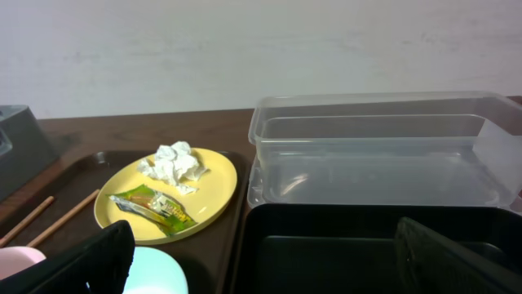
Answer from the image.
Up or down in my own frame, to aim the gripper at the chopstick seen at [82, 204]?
Down

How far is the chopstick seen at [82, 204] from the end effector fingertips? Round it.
36 cm

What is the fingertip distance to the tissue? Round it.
30 cm

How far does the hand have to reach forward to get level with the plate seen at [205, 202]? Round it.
21 cm

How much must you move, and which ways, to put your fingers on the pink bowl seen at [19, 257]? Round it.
Left: 22 cm, down: 13 cm, forward: 11 cm

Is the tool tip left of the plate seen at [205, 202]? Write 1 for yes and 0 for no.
0

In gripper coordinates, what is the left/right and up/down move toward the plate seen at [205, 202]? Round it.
Left: 7 cm, down: 14 cm

